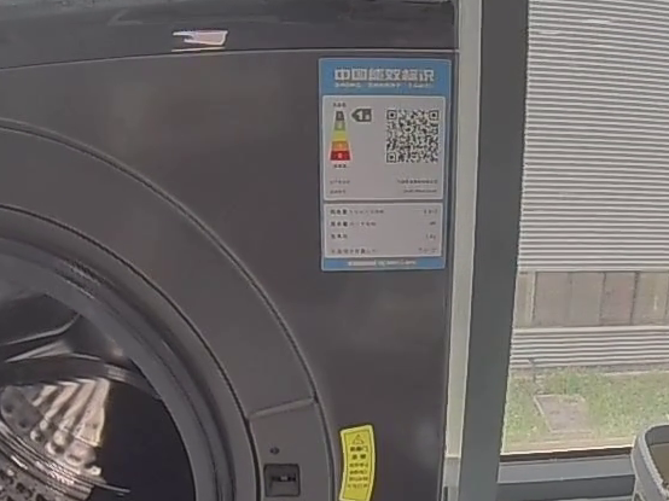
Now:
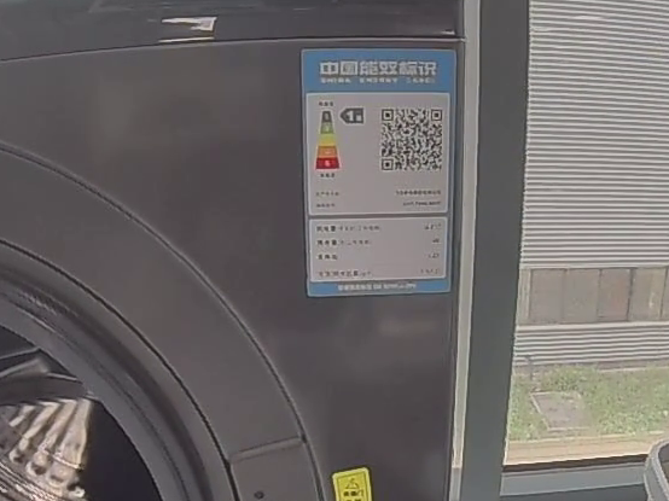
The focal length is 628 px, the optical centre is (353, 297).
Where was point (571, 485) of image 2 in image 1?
[567, 474]
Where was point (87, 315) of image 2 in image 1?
[126, 287]
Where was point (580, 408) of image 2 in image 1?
[583, 411]
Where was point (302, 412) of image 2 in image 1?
[314, 373]
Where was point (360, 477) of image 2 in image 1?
[364, 433]
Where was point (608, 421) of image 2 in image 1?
[609, 424]
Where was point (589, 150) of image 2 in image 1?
[594, 153]
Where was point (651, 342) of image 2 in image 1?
[645, 337]
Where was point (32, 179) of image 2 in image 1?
[81, 166]
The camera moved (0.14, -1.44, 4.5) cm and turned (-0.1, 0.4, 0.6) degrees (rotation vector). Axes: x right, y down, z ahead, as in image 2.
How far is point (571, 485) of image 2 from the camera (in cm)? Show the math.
In image 1: (567, 474)
Lens distortion: too large to triangulate
Estimated depth ≈ 105.5 cm
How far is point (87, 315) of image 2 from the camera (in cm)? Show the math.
In image 1: (126, 287)
Lens distortion: too large to triangulate
Estimated depth ≈ 30.1 cm
